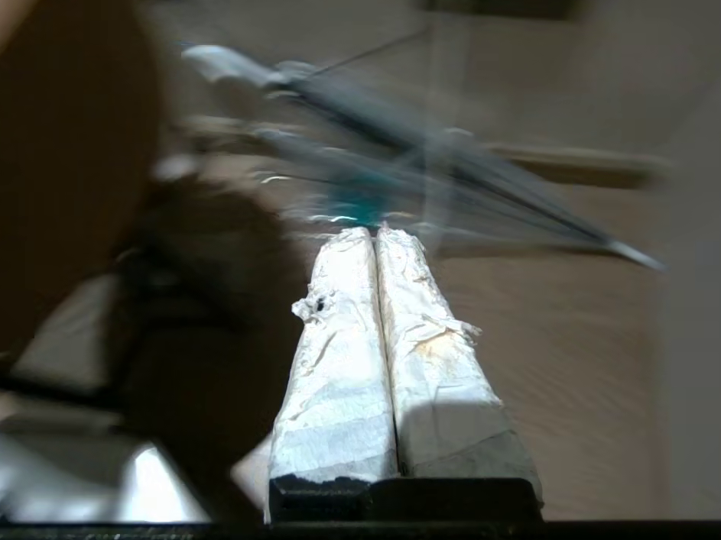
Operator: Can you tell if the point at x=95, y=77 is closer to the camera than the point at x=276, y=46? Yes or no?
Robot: Yes.
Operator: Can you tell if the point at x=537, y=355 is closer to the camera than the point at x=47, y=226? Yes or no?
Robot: No.
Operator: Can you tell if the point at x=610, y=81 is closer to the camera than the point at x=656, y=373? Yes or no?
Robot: Yes.
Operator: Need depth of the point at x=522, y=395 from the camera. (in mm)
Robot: 741
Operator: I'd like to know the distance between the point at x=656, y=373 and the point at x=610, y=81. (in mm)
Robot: 418
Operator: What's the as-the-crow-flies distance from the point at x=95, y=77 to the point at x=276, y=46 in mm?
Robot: 415
